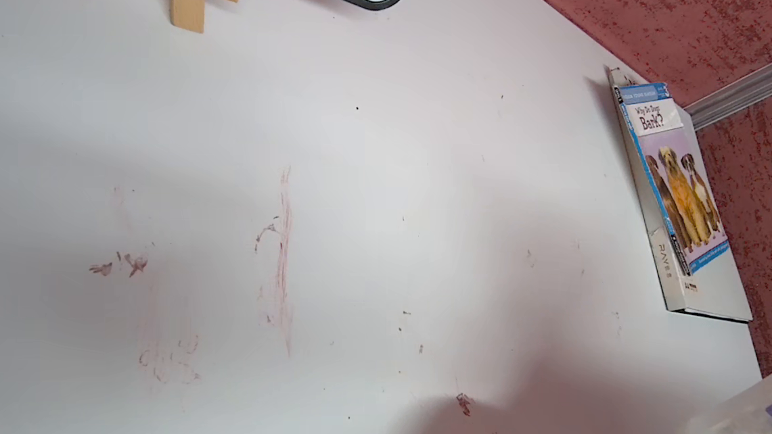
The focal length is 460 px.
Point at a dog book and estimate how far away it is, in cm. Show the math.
Position in the image: (683, 217)
Edge pixels: (640, 83), (710, 315)
Span in the image = sqrt((710 - 640)^2 + (315 - 83)^2) = 242 px
Real span ≈ 28.8 cm
Depth = focal length * real span / span in the image = 460 * 28.8 / 242 = 54.7 cm
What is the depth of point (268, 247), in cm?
27.2
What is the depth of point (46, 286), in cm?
20.6
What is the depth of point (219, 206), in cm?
26.3
